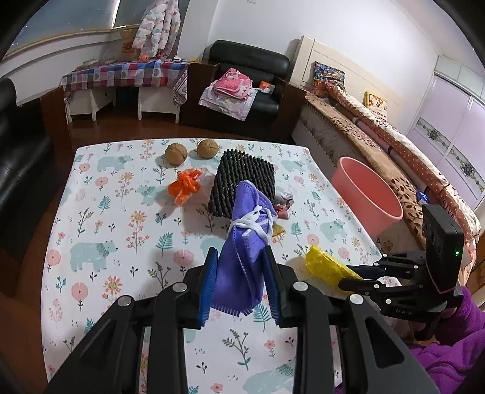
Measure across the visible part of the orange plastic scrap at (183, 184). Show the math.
Actual size ≈ 5.0 cm
Opposite edges: (171, 195), (200, 170)
Size in pixels = √((200 − 171)² + (195 − 170)²) = 38 px
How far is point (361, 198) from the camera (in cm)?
32.5
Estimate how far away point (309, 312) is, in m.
0.061
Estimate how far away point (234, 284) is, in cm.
11.0
